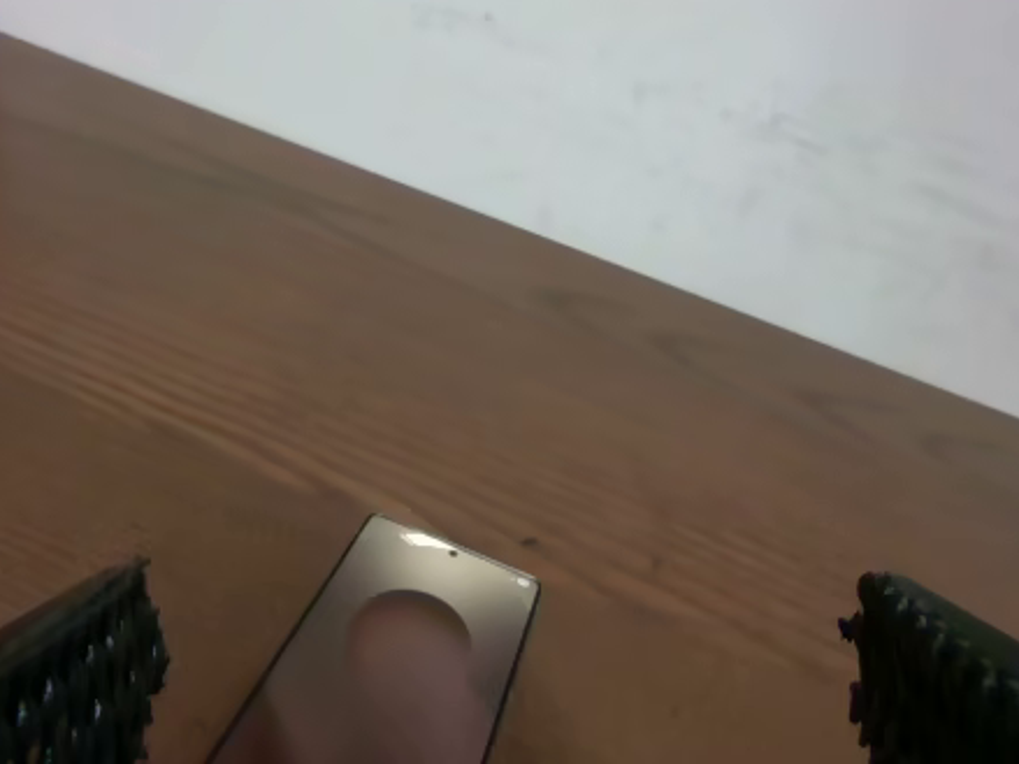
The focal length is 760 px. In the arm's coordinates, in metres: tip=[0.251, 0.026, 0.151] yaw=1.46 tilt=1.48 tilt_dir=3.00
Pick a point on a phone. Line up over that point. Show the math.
Phone: pixel (388, 669)
Spot straight below the gripper: below the image
Offset right in the image ≈ 0.005 m
Offset up in the image ≈ 0.103 m
Image right, in the arm's axes = (cos(yaw), sin(yaw)) = (cos(1.46), sin(1.46)) = (0.111, 0.994)
Image up, in the arm's axes = (-sin(yaw), cos(yaw)) = (-0.994, 0.111)
Move = offset right * image right + offset up * image up = 0.005 * (0.111, 0.994) + 0.103 * (-0.994, 0.111) = (-0.102, 0.016) m
Goal = tip + move = (0.251, 0.026) + (-0.102, 0.016) = (0.149, 0.042) m
Distance to move = sqrt((-0.102)^2 + 0.016^2) = 0.103 m
Already lined up (within 0.02 m)? 0.103 >= 0.02, so no
